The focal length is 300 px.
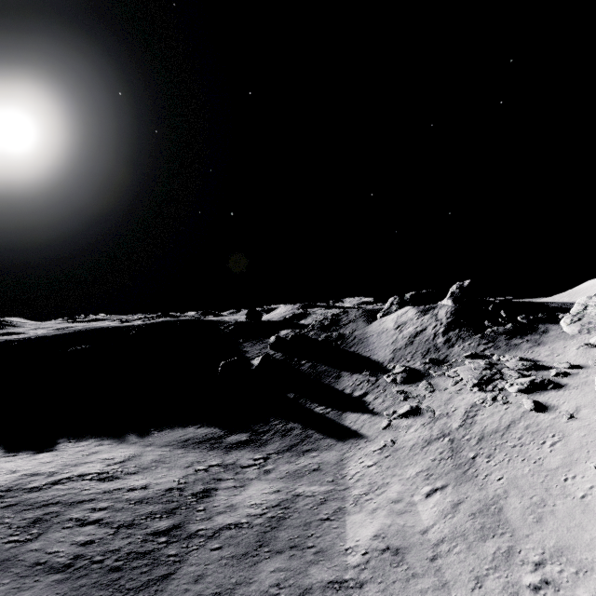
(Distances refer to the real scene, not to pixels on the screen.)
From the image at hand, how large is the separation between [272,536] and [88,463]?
14.6 m

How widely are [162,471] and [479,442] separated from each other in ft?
65.2

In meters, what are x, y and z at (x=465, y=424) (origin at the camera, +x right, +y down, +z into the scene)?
(11.16, 8.42, 19.89)

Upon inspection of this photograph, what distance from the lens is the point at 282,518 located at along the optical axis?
14.9m

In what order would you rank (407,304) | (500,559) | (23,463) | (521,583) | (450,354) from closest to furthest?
(521,583) < (500,559) < (23,463) < (450,354) < (407,304)

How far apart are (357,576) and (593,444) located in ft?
43.3

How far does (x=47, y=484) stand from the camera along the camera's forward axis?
1748cm

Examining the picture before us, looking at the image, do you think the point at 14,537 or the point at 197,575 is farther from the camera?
the point at 14,537

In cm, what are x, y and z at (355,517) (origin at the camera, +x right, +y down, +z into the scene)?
(287, 1099, 1493)

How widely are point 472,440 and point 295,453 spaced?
11619mm

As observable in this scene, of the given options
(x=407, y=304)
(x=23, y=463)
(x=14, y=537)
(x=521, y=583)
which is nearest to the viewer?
(x=521, y=583)

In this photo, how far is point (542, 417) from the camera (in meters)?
17.8

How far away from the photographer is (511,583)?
1032cm

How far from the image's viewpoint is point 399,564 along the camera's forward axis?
11.9 metres

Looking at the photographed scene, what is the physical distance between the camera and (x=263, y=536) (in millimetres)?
13641

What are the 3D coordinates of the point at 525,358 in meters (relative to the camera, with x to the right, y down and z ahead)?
(18.65, 4.92, 24.41)

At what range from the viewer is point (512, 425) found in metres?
18.3

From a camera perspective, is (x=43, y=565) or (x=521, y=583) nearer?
(x=521, y=583)

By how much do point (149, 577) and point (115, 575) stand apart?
4.41 ft

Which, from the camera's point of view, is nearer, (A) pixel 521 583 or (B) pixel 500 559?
(A) pixel 521 583

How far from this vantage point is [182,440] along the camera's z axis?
945 inches

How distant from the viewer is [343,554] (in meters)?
12.7

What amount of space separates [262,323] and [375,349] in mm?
26198
